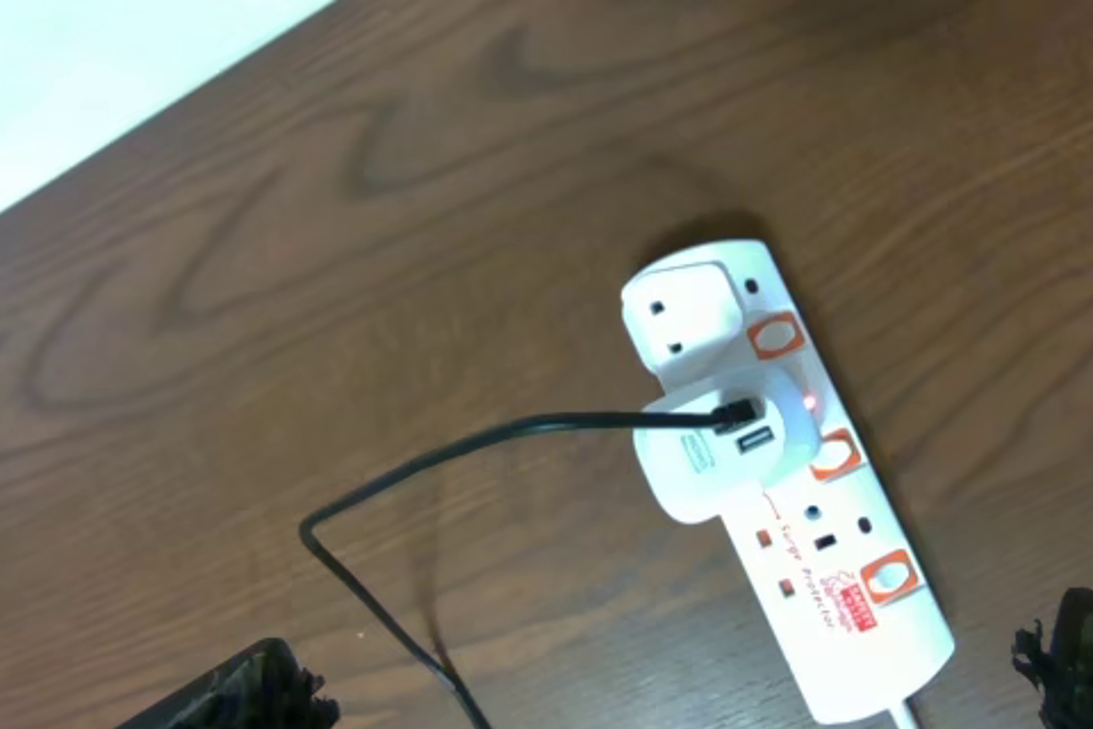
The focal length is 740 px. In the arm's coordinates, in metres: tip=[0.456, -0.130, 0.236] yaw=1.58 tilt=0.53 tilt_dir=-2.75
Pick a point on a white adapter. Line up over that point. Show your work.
White adapter: pixel (789, 488)
Going straight down, the gripper lands at: (764, 520)
Gap right in the picture ≈ 0.010 m
Gap up in the picture ≈ 0.013 m
Picture right, in the arm's axes = (cos(yaw), sin(yaw)) = (cos(1.58), sin(1.58)) = (-0.009, 1.000)
Picture up, in the arm's axes = (-sin(yaw), cos(yaw)) = (-1.000, -0.009)
Move = gap right × picture right + gap up × picture up = 0.010 × (-0.009, 1.000) + 0.013 × (-1.000, -0.009) = (-0.013, 0.010) m
Goal = tip + move = (0.456, -0.130) + (-0.013, 0.010) = (0.443, -0.120) m
Length of the move = √((-0.013)² + 0.010²) = 0.016 m
Lined up already (within 0.02 m)? 0.016 < 0.02, so yes
